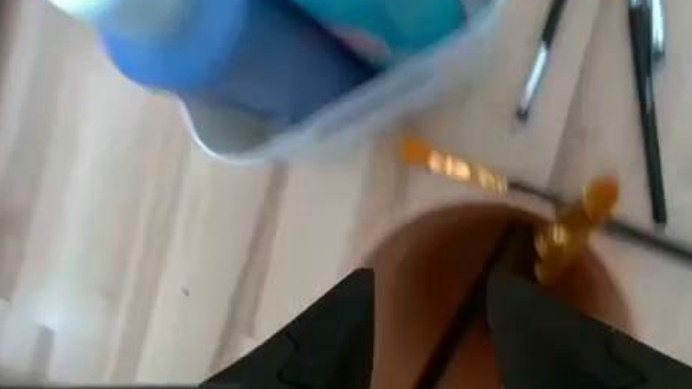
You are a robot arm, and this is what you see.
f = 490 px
> I'm wondering how far point (x=14, y=242) is from point (x=578, y=371). [centimetres]
That's roughly 39.5 centimeters.
> Along the viewing direction, how far away is point (x=245, y=172) (centimetres)?
29.3 centimeters, roughly.
> Estimate how far from the lens point (x=14, y=242) is. [centimetres]
That's 35.9 centimeters.
